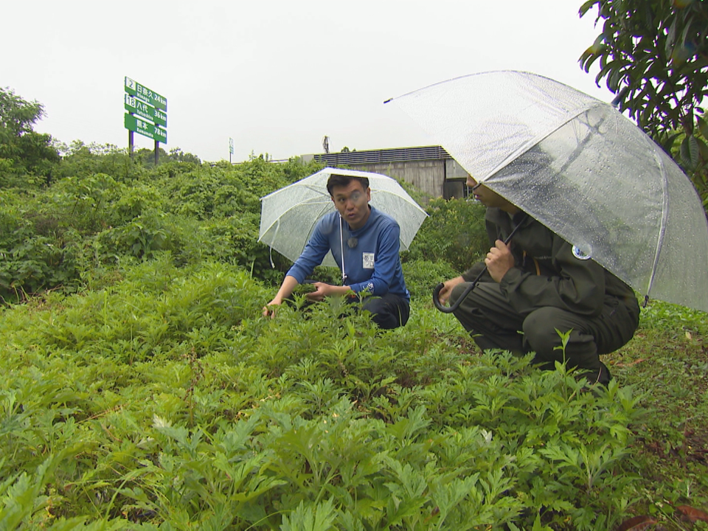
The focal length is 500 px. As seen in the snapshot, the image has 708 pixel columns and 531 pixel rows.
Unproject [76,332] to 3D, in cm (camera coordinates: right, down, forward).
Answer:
(-183, 44, 324)

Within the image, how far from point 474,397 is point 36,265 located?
5191 millimetres

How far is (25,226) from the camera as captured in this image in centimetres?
605

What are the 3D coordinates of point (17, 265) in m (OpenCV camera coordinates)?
(-3.63, 0.00, 5.29)

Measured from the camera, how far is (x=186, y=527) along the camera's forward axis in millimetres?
1171

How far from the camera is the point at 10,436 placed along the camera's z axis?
1.55 metres

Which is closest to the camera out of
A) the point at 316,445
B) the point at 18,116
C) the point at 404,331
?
the point at 316,445

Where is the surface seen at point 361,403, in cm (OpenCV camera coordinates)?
(3, 64, 233)

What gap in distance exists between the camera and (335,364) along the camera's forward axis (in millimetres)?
2360

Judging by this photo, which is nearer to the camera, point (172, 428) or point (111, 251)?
point (172, 428)

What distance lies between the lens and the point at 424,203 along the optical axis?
37.2 feet

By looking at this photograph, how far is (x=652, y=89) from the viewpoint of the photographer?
3897 millimetres

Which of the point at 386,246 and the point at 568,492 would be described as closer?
the point at 568,492

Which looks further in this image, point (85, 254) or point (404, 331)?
point (85, 254)

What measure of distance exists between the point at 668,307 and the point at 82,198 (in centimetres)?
725

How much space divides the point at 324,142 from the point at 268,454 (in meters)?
24.0

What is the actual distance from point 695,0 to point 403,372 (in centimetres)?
285

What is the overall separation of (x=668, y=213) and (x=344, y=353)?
1619 mm

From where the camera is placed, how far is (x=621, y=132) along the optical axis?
248 centimetres

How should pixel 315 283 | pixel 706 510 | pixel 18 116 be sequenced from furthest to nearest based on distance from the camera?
pixel 18 116
pixel 315 283
pixel 706 510

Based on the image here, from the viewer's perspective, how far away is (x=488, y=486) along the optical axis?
1449 millimetres

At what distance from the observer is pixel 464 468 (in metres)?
1.41

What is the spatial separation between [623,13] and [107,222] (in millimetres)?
6122
